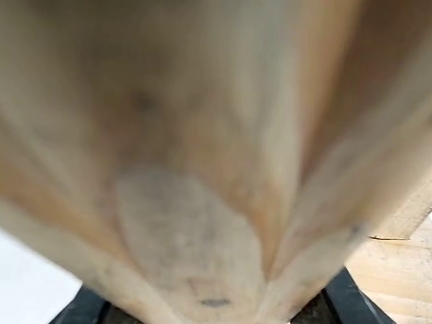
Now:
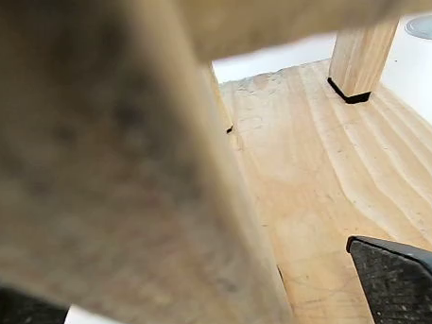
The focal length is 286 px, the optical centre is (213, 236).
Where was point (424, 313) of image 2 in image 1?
on the gripper
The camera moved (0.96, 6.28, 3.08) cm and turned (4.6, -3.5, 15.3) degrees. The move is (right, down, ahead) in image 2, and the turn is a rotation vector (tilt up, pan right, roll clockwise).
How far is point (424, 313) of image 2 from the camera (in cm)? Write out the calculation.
Same point in image 1: it moves with the camera, so can't triangulate
Depth by eye ≈ 6.4 cm
